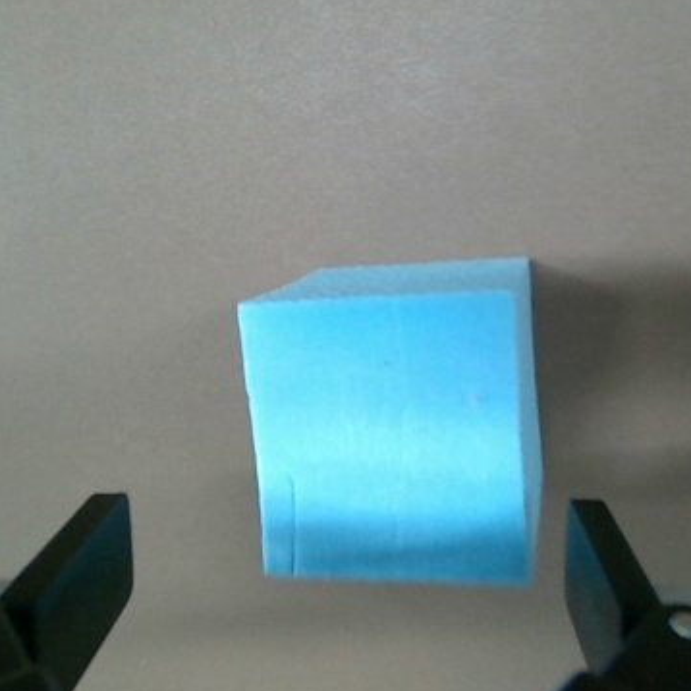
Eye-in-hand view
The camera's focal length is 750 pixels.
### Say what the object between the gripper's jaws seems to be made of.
It seems to be made of foam.

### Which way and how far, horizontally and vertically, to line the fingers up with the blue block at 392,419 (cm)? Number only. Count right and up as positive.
(+1, +3)

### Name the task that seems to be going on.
Getting ready to grasp an object

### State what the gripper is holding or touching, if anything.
The gripper doesn't appear to be holding or touching anything.

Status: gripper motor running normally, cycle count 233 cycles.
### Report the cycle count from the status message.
233 cycles

